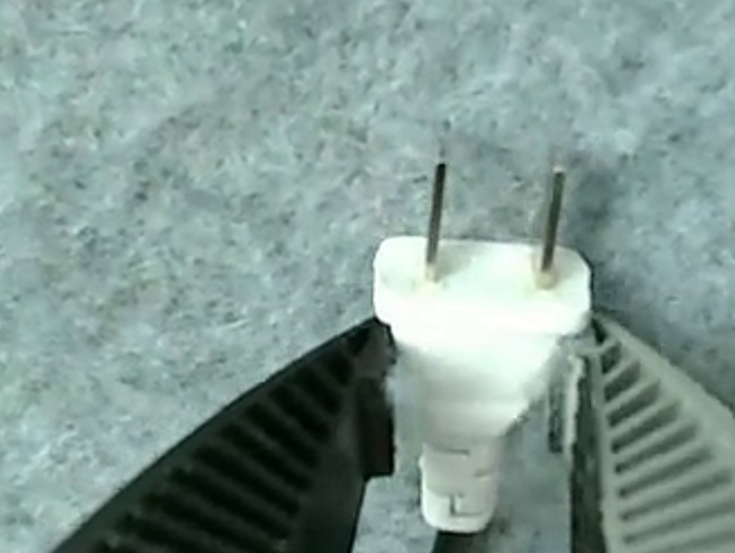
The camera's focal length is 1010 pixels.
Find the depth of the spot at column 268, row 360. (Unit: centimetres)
It's 13.0 centimetres away.
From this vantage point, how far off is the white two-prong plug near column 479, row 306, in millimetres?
Estimated at 114 millimetres.
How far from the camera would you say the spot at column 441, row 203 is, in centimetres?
The camera is 11.3 centimetres from the spot at column 441, row 203.
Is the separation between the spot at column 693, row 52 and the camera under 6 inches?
yes
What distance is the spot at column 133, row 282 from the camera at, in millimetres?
Around 126 millimetres.
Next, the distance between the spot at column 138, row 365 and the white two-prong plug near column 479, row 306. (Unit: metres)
That's roughly 0.046 metres.
